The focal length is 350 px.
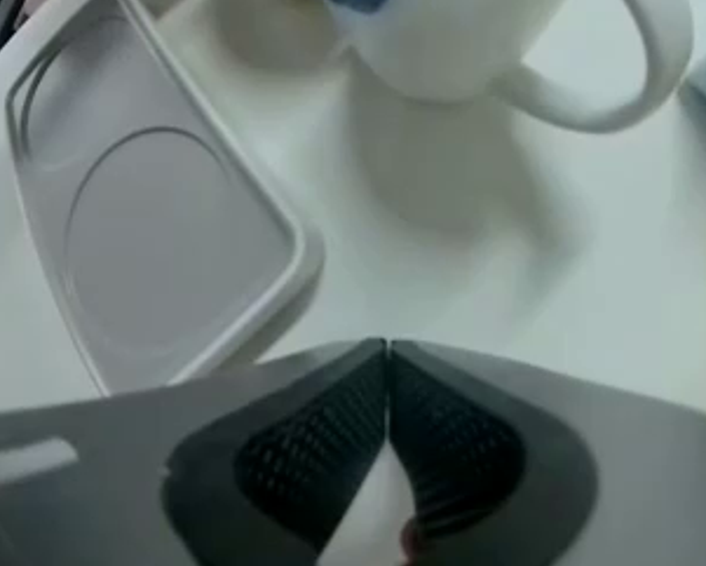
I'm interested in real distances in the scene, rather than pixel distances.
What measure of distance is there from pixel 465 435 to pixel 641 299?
0.078 meters

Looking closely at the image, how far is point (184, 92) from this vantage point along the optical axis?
4.57 inches

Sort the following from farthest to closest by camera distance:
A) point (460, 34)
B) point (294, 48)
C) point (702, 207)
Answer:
point (294, 48) > point (702, 207) > point (460, 34)

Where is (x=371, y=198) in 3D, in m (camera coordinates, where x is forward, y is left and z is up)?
(0.119, -0.006, 0.028)

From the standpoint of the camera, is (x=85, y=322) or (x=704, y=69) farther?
(x=85, y=322)

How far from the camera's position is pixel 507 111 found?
10.8 centimetres

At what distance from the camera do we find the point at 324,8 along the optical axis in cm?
12.3

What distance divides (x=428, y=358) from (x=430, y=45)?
81 millimetres

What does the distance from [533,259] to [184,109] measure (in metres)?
0.135

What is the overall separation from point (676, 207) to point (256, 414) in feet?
0.468

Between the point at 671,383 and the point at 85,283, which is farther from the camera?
the point at 85,283

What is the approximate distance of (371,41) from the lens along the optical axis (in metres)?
0.075

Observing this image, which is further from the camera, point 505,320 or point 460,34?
point 505,320

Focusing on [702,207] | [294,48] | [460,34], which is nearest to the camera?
[460,34]

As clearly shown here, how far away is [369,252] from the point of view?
11.9 cm

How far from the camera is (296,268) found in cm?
10.7

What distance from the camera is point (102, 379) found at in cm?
13.2

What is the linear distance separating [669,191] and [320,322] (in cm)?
13.2

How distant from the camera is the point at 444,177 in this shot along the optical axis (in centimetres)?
11.4

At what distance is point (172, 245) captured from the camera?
118 millimetres

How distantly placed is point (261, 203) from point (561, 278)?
10.0 cm

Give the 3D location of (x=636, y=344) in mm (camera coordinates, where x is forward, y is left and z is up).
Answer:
(101, -92, -26)

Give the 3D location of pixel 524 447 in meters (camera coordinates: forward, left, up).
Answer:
(0.058, -0.028, -0.029)
